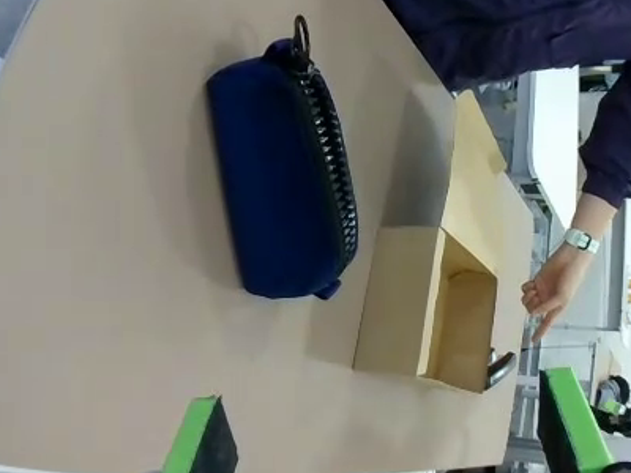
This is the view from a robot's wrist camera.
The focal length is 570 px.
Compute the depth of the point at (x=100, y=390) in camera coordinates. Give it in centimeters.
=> 39.3 cm.
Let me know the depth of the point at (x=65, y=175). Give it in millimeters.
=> I'd estimate 370 mm.
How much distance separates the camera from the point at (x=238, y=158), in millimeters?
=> It's 472 mm away.
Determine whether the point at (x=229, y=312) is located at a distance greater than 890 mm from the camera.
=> no
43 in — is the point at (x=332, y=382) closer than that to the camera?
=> yes
